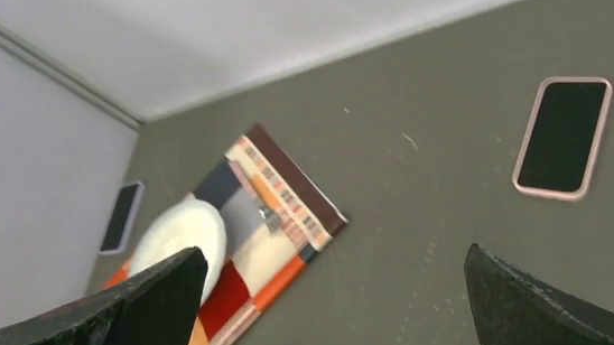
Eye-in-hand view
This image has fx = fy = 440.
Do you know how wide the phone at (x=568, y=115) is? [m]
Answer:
Approx. 0.082 meters
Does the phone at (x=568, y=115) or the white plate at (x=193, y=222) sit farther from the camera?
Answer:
The white plate
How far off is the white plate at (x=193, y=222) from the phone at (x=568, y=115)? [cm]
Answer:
Approx. 57.1 centimeters
